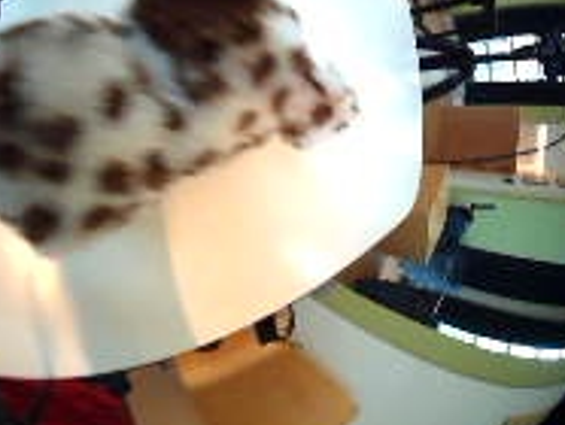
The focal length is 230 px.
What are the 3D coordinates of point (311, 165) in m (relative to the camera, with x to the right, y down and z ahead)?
(0.024, -0.037, 0.182)

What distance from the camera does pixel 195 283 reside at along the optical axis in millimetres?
145

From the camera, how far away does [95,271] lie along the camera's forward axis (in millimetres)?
101

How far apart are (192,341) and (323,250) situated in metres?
0.136

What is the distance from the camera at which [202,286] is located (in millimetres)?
149

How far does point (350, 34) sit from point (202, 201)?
0.205 meters

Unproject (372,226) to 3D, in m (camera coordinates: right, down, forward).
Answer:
(0.105, 0.018, 0.270)

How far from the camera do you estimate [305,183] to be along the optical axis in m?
0.182

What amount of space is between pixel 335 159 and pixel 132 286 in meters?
0.182

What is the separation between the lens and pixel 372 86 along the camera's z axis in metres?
0.213

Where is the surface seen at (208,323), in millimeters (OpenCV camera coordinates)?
(-52, 86, 162)

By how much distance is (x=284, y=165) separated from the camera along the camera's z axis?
0.540 ft

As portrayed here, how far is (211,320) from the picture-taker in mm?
163

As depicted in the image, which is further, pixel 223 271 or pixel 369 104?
pixel 369 104

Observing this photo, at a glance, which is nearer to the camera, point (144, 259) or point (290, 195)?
point (144, 259)

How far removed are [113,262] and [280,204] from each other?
118 millimetres

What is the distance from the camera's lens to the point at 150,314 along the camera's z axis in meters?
0.130

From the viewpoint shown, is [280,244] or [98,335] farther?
[280,244]

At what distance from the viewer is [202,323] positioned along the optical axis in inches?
6.26

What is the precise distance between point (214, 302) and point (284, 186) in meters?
0.098
